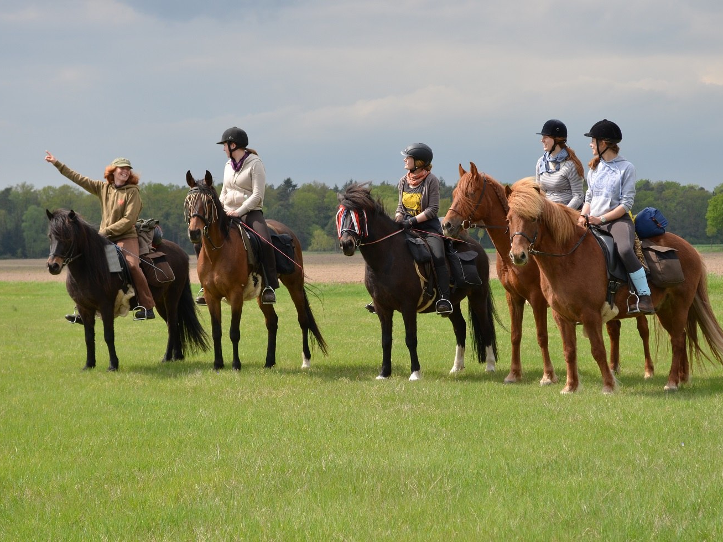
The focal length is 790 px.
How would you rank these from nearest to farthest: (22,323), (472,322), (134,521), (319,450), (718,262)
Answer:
(134,521)
(319,450)
(472,322)
(22,323)
(718,262)

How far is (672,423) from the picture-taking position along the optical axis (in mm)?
7428

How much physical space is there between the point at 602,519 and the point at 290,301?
23.8 meters

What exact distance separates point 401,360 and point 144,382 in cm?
432

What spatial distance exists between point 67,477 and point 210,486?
3.96ft

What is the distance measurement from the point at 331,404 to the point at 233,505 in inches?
148

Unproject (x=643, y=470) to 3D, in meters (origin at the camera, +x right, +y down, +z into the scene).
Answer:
(2.13, 1.51, 5.93)

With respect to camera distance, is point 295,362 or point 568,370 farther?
point 295,362

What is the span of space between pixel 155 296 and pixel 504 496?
899cm

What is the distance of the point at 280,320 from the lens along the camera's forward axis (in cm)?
2214

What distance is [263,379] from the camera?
11.0m

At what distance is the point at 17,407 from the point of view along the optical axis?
29.9 ft

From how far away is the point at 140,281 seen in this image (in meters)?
12.4

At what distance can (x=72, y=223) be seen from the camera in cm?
1167

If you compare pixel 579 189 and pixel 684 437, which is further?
pixel 579 189

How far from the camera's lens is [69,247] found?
37.8 feet

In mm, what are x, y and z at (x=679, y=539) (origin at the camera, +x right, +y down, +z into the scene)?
(1823, 1542, 4507)

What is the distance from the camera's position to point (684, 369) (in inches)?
395

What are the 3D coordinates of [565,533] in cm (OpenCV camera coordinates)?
(121, 155, 466)

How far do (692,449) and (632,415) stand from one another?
1330mm

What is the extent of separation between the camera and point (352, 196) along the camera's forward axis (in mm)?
10824

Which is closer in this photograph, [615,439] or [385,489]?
[385,489]

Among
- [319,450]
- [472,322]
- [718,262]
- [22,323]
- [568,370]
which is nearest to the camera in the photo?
[319,450]
